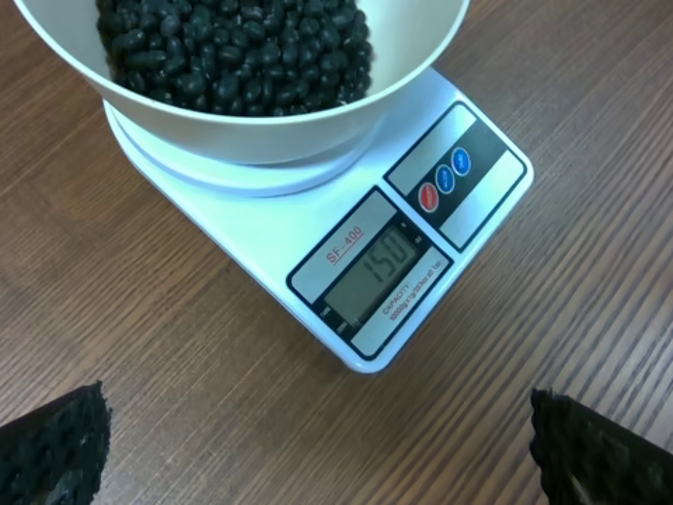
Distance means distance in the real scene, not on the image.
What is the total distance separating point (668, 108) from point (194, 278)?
320 millimetres

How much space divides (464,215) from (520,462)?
12.7cm

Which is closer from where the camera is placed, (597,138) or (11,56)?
(11,56)

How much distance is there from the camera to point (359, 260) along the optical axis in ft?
0.721

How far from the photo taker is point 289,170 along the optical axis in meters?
0.208

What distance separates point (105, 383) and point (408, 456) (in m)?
0.147

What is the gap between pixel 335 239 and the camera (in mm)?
219

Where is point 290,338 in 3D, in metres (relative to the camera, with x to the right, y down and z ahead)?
(-0.023, 0.043, 0.226)

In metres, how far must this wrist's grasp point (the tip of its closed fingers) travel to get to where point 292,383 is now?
0.131

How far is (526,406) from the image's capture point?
235mm

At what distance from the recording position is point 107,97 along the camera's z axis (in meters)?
0.144

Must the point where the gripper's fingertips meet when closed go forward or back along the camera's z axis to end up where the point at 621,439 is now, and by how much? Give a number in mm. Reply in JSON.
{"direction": "back", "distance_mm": 22}

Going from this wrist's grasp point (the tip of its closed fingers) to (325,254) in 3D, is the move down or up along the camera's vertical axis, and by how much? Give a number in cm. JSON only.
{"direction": "up", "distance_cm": 3.3}

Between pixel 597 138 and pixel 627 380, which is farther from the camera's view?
pixel 597 138

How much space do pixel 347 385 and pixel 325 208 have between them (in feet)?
0.287

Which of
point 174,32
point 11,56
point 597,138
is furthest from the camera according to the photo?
point 597,138

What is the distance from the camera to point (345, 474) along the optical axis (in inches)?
8.40

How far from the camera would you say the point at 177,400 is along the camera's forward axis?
0.693 feet

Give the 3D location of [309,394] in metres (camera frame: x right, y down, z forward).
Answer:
(-0.013, 0.069, 0.221)

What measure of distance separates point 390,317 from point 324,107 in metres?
0.104

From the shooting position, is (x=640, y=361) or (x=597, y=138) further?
(x=597, y=138)

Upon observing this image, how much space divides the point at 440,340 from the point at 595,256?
0.356ft

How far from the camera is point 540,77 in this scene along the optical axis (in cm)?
29.3

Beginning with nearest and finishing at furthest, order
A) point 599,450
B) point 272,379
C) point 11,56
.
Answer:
point 599,450 < point 272,379 < point 11,56

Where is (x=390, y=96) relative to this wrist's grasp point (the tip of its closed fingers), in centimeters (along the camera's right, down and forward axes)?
(2.0, -8.6, 5.6)

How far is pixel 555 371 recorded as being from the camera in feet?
0.795

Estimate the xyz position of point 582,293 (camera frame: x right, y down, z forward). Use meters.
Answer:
(0.138, 0.023, 0.256)
